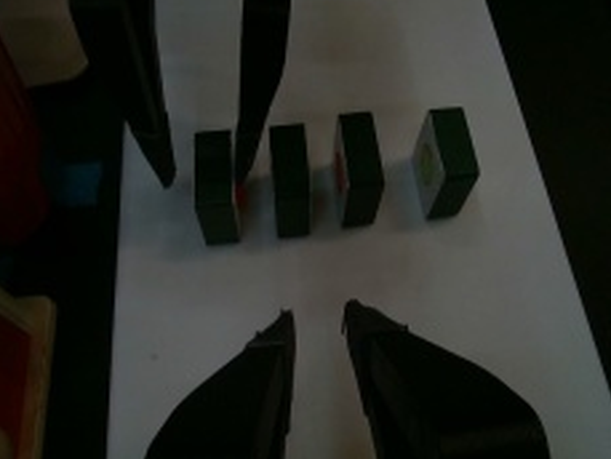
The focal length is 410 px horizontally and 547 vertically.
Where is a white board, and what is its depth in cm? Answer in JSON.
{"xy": [396, 36], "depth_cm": 27.3}
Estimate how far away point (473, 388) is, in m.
0.083
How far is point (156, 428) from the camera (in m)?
0.197
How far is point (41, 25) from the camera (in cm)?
26.8
